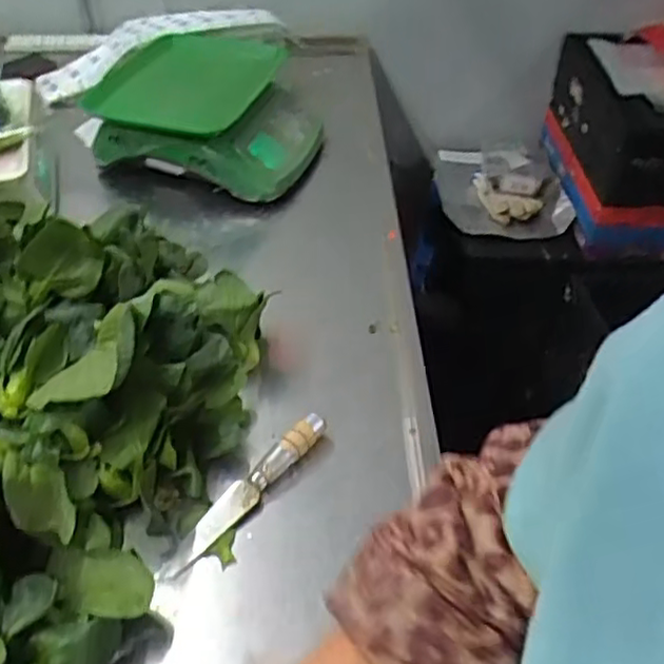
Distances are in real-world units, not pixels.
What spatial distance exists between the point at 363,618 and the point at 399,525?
0.193 feet

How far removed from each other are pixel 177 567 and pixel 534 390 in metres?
0.872

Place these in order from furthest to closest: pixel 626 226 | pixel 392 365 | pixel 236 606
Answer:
pixel 626 226 > pixel 392 365 > pixel 236 606

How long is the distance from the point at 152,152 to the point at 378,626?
738 millimetres

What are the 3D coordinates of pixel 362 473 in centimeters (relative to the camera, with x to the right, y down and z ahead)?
(2.9, 13.7, 69.4)

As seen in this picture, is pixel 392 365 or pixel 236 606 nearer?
pixel 236 606

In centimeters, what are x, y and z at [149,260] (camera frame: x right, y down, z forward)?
(-20.3, -7.9, 80.1)

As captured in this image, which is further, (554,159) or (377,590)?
(554,159)

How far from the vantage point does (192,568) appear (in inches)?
23.26

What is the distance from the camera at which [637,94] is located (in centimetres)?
118.5

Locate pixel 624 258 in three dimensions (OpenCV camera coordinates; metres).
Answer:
(0.514, -0.129, 1.271)

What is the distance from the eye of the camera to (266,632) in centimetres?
57.0

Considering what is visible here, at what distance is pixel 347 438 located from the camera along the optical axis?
27.68 inches

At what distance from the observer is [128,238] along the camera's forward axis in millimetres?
788

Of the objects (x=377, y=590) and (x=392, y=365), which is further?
(x=392, y=365)

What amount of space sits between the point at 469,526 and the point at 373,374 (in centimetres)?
34.0

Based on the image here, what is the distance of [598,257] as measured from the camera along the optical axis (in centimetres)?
126.7

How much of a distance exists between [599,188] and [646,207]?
11.2cm

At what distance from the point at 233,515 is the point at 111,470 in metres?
0.111

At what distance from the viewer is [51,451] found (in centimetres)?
56.5

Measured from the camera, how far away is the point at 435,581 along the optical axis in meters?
0.402

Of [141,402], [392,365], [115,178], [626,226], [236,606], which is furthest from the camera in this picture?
[626,226]

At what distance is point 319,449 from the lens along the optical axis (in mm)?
694
